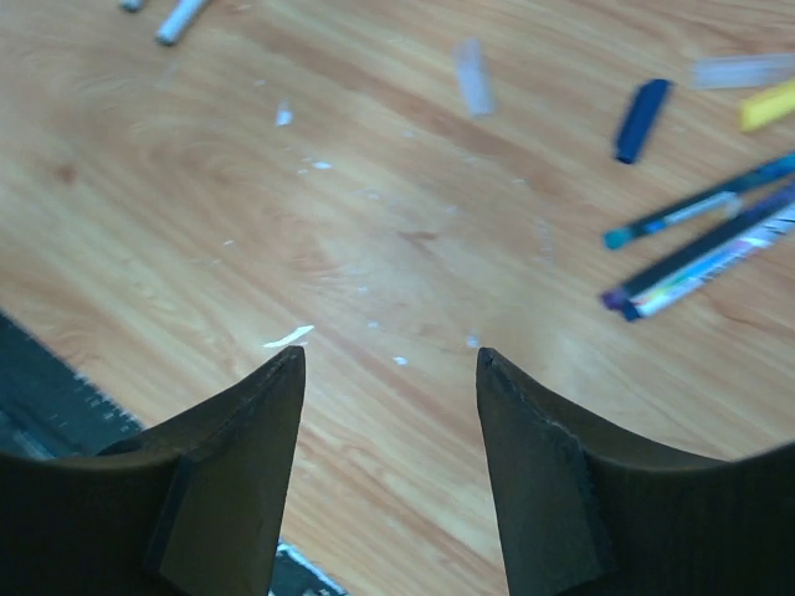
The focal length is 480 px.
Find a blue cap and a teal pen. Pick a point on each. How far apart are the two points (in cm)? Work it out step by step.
Blue cap: at (650, 96), depth ≈ 23.6 cm
Teal pen: at (724, 193), depth ≈ 23.0 cm
Offset across the image ≈ 5.9 cm
Depth offset = 23.6 - 23.0 = 0.6 cm
Distance = sqrt(offset across the image^2 + depth offset^2) = sqrt(5.9^2 + 0.6^2) = 5.9 cm
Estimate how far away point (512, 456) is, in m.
0.11
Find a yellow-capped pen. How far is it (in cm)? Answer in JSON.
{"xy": [763, 108], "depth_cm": 22.5}
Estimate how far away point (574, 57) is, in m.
0.26
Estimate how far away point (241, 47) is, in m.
0.31
